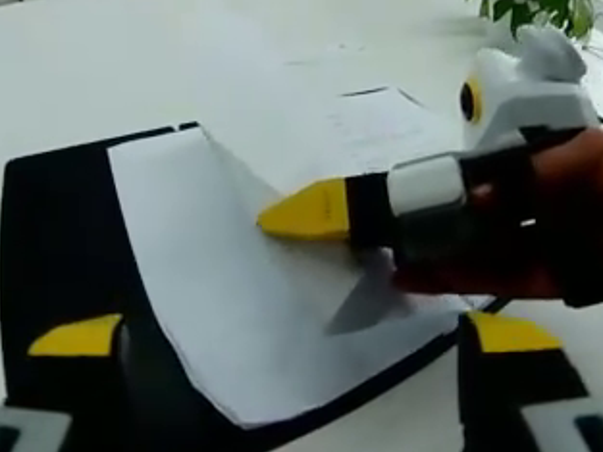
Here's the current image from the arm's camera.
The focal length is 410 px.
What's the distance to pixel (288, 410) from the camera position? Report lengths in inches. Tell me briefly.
Seen from the camera, pixel (288, 410) lies at a depth of 8.4 inches.
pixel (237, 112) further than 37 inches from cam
no
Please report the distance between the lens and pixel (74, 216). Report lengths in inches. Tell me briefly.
Pixel (74, 216) has a depth from the camera of 11.7 inches.
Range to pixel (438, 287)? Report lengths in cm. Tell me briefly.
From the viewpoint of this photo, pixel (438, 287) is 19.8 centimetres away.
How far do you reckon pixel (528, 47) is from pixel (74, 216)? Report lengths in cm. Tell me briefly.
A straight line from pixel (528, 47) to pixel (74, 216) would be 34.4 centimetres long.
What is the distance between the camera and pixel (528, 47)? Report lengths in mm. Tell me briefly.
The distance between the lens and pixel (528, 47) is 181 millimetres.
